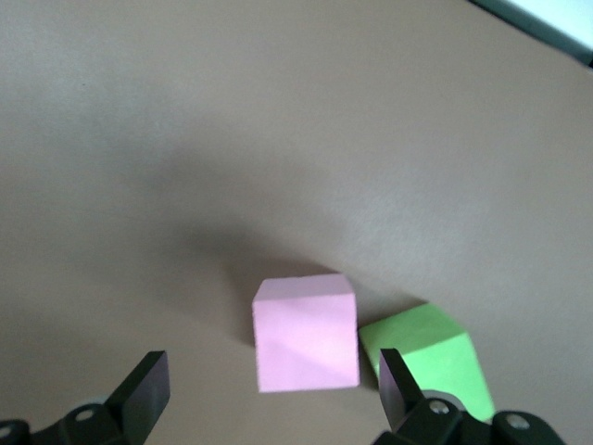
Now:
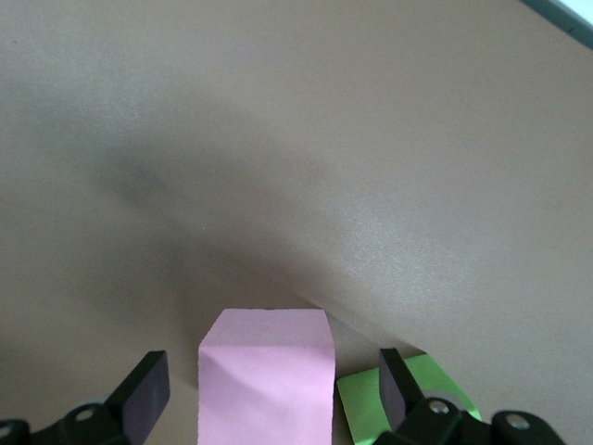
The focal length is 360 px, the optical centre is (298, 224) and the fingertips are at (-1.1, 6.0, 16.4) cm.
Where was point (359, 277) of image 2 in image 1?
[369, 245]
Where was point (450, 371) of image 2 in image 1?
[450, 315]
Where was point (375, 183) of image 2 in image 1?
[376, 168]
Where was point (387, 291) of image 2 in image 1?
[393, 254]
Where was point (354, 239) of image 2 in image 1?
[362, 215]
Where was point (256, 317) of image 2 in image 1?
[290, 284]
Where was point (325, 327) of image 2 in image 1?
[346, 289]
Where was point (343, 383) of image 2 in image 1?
[363, 330]
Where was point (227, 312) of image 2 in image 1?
[267, 282]
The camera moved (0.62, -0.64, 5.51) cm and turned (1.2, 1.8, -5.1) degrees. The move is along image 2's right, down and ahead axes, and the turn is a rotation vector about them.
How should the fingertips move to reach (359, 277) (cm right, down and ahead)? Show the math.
Match in image 1: (369, 245)
Lens distortion: small
Without the rotation = (369, 245) rotated by (-1.2, -1.8, 5.1) degrees = (355, 258)
Shift in y = 258 - 277 = -19 px
Pixels from centre = 258 - 224 = 34 px
Depth = (focal length * move down - pixels from centre * move ahead) / shift = (360 * (-0.64) - 34 * 5.51) / (-19) = (-230.4 - 187.34) / (-19) = -417.74 / (-19) = 22.0 cm
Right of the camera = (x - centre x) * depth / focal length = (359 - 298) * 22.0 / 360 = 3.7 cm
Down from the camera = (y - centre y) * depth / focal length = (277 - 224) * 22.0 / 360 = 3.2 cm
From the fingertips = (right, down, depth) - fingertips = (3.7, 3.2, 22.0) - (-1.1, 6.0, 16.4) = (4.8, -2.8, 5.6) cm
Between the fingers? no
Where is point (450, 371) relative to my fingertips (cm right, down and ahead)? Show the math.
Match in image 1: (450, 315)
Lens distortion: small
Without the rotation = (450, 315) rotated by (-1.2, -1.8, 5.1) degrees = (429, 334)
Shift in y = 334 - 371 = -37 px
Pixels from centre = 334 - 224 = 110 px
Depth = (focal length * move down - pixels from centre * move ahead) / shift = (360 * (-0.64) - 110 * 5.51) / (-37) = (-230.4 - 606.1) / (-37) = -836.5 / (-37) = 22.6 cm
Right of the camera ≈ 9.7 cm
Down from the camera ≈ 9.4 cm
From the fingertips = (right, down, depth) - fingertips = (9.7, 9.4, 22.6) - (-1.1, 6.0, 16.4) = (10.8, 3.4, 6.2) cm
Between the fingers? no
